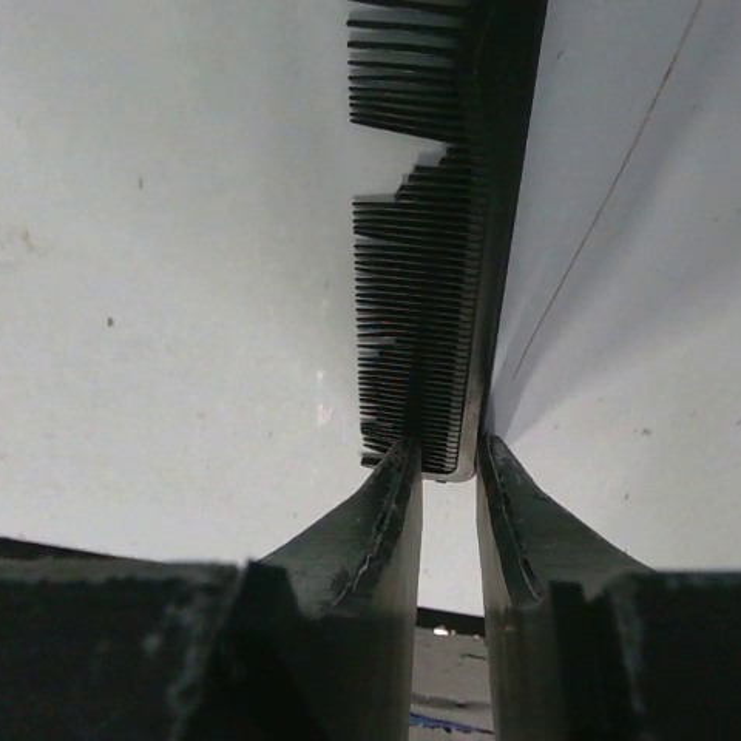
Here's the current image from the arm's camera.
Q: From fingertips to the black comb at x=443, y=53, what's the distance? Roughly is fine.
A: about 8 cm
